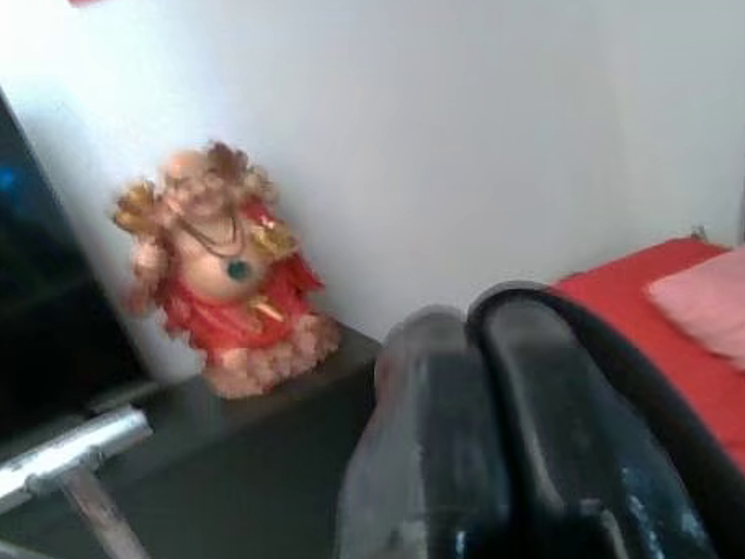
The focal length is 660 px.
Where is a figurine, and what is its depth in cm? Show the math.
Pixel: (218, 260)
Edge pixels: (163, 167), (270, 388)
Size in the image = sqrt((270 - 163)^2 + (388 - 167)^2) = 246 px
Actual size ≈ 38.5 cm
Depth = focal length * actual size / size in the image = 660 * 38.5 / 246 = 103.3 cm
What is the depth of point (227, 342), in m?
1.100
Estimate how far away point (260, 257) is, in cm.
107.0
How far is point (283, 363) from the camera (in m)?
1.130
